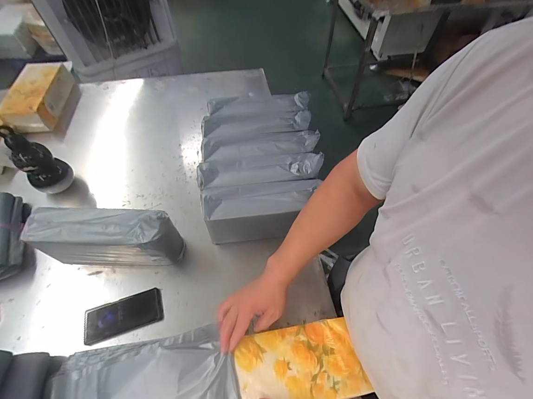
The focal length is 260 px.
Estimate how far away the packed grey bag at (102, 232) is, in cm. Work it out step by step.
Edge pixels: (21, 235), (183, 239)
Real size parallel to the image plane ≈ 39.2 cm
Apparent size = √((183 - 21)² + (239 - 235)²) = 162 px
Distance from the camera = focal length · real size / apparent size = 260 · 39.2 / 162 = 62.9 cm
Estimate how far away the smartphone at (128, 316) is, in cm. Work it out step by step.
Edge pixels: (84, 329), (162, 302)
Real size parallel to the image plane ≈ 19.0 cm
Apparent size = √((162 - 84)² + (329 - 302)²) = 83 px
Distance from the camera = focal length · real size / apparent size = 260 · 19.0 / 83 = 59.5 cm
